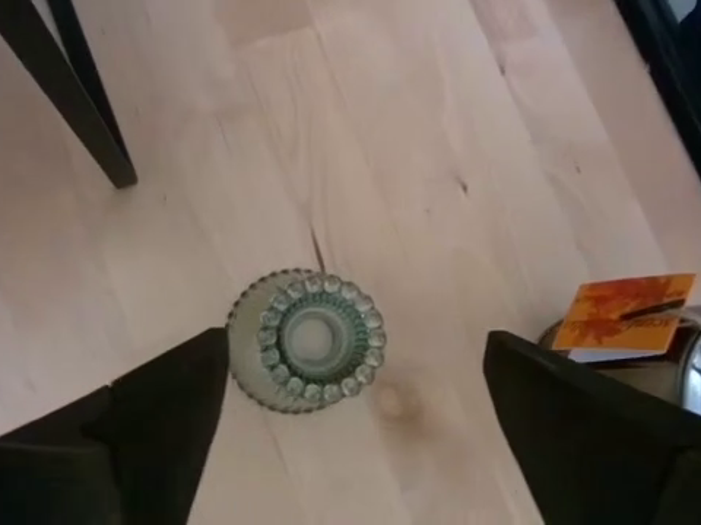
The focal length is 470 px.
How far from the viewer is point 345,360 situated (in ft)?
0.482

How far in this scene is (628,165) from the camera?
291 millimetres

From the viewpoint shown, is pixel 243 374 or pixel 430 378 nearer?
pixel 243 374

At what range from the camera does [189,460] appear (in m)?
0.080

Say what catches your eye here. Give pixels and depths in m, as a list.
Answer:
- candle stick holder (307,339): 0.147 m

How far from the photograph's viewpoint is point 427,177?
261 mm

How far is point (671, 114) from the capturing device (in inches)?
12.06

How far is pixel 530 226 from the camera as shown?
26.9 centimetres

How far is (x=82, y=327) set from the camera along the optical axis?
211mm

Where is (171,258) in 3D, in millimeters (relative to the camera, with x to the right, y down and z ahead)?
(-88, -2, 225)

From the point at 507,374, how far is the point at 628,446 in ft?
0.103

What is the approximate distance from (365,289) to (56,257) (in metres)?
0.152

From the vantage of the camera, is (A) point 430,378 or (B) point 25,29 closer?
(B) point 25,29

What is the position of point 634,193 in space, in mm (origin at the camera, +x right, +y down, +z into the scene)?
(164, -40, 288)

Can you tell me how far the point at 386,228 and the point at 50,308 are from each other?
16.9 centimetres

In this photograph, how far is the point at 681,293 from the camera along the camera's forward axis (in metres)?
0.185

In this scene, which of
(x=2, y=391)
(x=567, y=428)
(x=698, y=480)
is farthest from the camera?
(x=2, y=391)

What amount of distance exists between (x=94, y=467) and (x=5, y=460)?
0.59 inches
